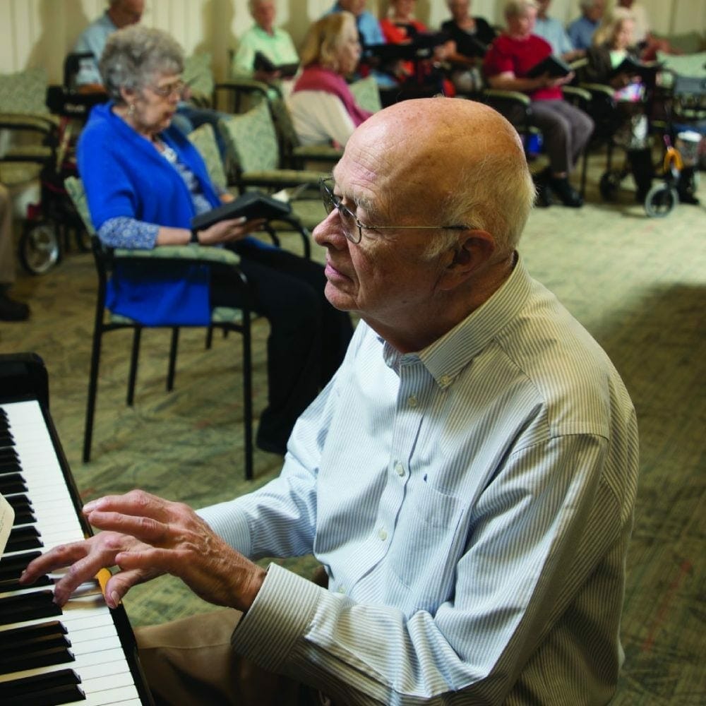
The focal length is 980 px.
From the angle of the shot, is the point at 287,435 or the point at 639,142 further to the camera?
the point at 639,142

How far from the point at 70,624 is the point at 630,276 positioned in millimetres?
4513

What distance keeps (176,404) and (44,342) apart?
799mm

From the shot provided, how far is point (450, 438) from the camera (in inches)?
49.0

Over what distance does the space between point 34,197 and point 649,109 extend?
13.4ft

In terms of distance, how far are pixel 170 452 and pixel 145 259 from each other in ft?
2.10

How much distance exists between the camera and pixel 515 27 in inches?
281

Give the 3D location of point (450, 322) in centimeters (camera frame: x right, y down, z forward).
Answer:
(13, -4, 128)

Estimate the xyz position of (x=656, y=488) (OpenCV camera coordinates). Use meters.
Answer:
(0.93, 0.42, 3.01)

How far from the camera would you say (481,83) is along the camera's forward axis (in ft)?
23.7

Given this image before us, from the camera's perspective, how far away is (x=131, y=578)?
1.19m

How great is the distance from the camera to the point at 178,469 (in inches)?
118

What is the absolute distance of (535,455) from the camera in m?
1.15

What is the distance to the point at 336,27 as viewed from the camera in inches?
195

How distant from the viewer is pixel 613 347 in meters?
4.14

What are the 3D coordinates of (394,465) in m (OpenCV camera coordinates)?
(0.06, 0.15, 1.33)

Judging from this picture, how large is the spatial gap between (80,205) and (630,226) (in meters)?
4.24

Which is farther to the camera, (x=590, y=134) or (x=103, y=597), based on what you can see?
(x=590, y=134)

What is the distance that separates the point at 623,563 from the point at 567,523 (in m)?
0.16

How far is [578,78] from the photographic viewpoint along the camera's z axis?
8.39 metres

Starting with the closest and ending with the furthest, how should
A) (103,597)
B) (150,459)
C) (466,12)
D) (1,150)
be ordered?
(103,597), (150,459), (1,150), (466,12)

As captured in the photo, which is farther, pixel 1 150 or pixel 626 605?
pixel 1 150

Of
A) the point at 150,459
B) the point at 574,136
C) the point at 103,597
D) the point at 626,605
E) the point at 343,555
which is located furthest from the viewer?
the point at 574,136
